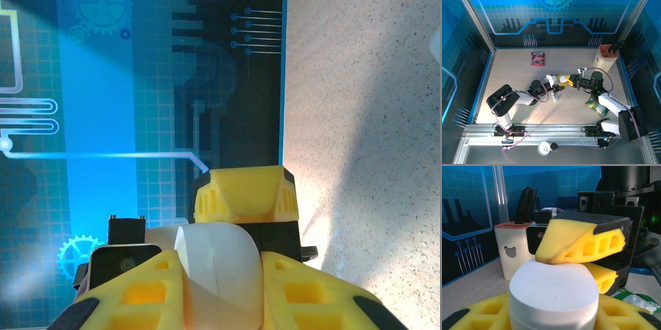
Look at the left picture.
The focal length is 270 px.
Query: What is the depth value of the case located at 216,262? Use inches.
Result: Approx. 3.1 inches.
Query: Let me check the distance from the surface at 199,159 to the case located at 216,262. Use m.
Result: Approx. 0.705 metres.
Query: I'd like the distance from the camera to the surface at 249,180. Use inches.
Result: Approx. 4.9 inches.
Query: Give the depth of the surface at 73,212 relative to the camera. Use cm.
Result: Approx. 76.2 centimetres.
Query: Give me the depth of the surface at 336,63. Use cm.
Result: Approx. 44.4 centimetres.
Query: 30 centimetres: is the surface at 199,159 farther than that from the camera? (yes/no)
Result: Yes.
